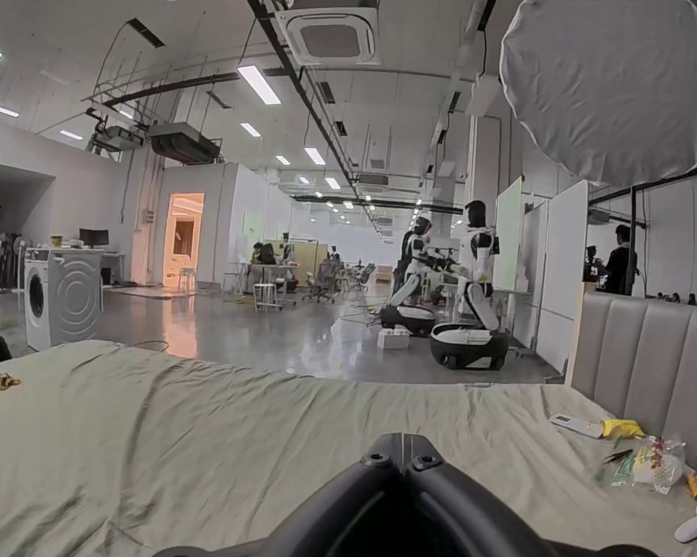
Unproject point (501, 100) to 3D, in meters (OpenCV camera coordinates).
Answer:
(2.981, -3.762, 5.541)

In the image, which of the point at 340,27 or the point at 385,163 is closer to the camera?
the point at 340,27

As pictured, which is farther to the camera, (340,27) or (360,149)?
(360,149)

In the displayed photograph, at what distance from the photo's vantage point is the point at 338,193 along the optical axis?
8.182 metres

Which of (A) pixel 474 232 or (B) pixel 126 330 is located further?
(B) pixel 126 330

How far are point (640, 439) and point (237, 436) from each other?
0.931 meters

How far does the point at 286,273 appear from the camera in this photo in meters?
6.524

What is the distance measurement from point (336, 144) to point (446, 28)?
164.85 inches

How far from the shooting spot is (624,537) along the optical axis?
24.7cm

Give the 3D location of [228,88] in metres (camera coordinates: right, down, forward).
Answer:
(-2.812, -4.208, 6.276)

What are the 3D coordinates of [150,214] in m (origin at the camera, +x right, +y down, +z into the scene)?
(-4.846, -1.574, 6.961)

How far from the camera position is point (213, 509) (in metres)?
0.380

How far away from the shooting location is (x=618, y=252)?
119.10 inches

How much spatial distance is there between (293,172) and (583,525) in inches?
339.79

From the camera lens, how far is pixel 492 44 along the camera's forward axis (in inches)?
140.79

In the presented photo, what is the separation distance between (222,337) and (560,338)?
11.678 feet

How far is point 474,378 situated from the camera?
2.458m

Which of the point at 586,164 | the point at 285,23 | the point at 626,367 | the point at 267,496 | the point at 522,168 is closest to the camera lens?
the point at 267,496

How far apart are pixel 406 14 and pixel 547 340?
5.165 meters

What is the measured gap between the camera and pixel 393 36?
4.685m

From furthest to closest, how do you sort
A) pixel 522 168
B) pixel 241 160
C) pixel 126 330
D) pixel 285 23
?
1. pixel 241 160
2. pixel 522 168
3. pixel 126 330
4. pixel 285 23

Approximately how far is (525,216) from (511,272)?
0.971 metres

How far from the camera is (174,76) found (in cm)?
526.2
